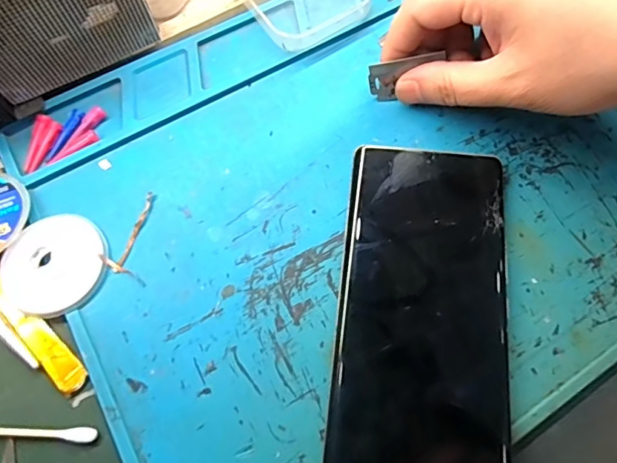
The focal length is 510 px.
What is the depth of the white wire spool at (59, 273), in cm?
22.5
